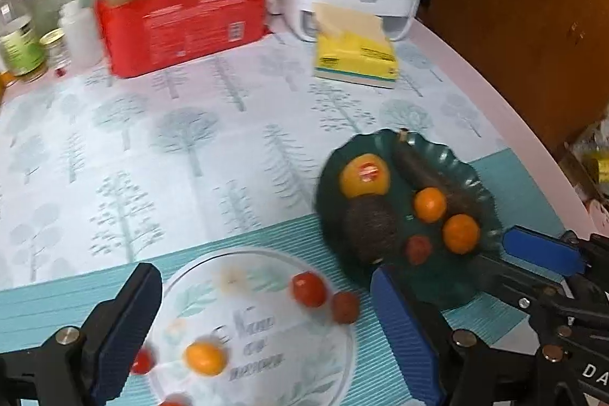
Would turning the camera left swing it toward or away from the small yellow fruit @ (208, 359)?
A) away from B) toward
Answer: B) toward
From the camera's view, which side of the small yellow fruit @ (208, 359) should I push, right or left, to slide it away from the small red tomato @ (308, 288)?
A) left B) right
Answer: B) right
